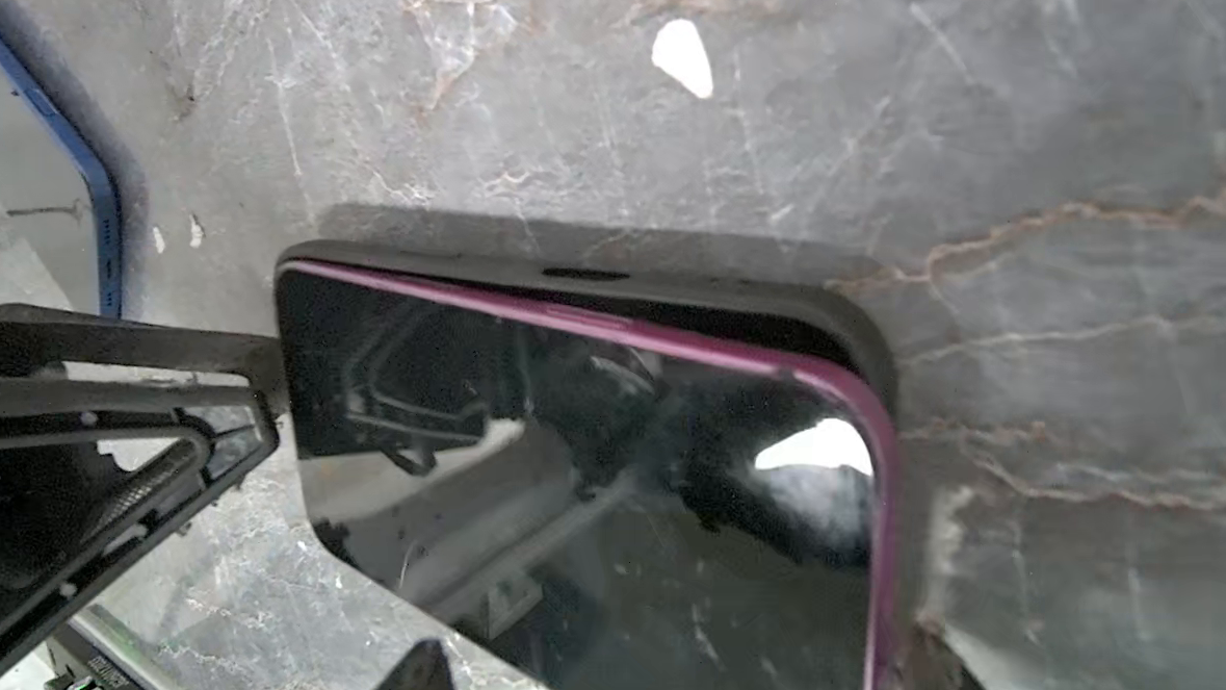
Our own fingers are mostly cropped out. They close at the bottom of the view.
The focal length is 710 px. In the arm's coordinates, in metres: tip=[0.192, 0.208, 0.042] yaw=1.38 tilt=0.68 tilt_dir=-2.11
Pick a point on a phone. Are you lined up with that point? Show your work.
Phone: at (596, 522)
Where the gripper would land if it went straight down: (737, 602)
Gap right in the image ≈ -0.027 m
Gap up in the image ≈ 0.004 m
Image right, in the arm's axes = (cos(yaw), sin(yaw)) = (cos(1.38), sin(1.38)) = (0.190, 0.982)
Image up, in the arm's axes = (-sin(yaw), cos(yaw)) = (-0.982, 0.190)
Move = gap right · image right + gap up · image up = -0.027 · (0.190, 0.982) + 0.004 · (-0.982, 0.190) = (-0.009, -0.026) m
Goal = tip + move = (0.192, 0.208) + (-0.009, -0.026) = (0.183, 0.182) m
Length of the move = √((-0.009)² + (-0.026)²) = 0.028 m
Lined up (within 0.02 m)? 0.028 ≥ 0.02, so no
